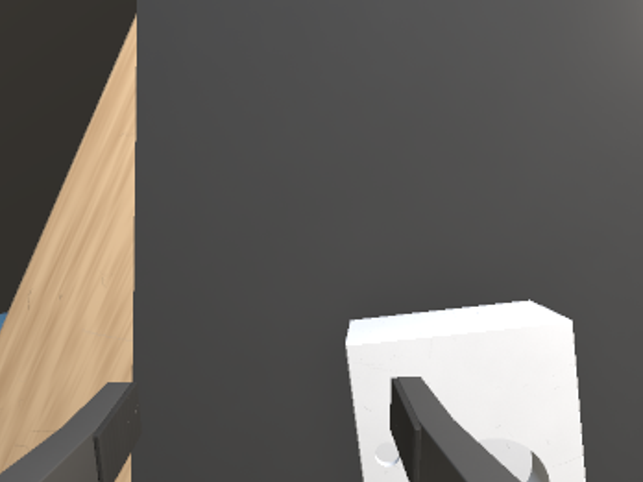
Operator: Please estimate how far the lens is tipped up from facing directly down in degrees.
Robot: 6
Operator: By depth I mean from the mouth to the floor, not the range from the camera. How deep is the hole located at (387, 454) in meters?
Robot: 0.004
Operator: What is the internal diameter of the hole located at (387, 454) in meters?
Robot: 0.012
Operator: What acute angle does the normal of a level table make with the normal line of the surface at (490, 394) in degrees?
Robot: 0
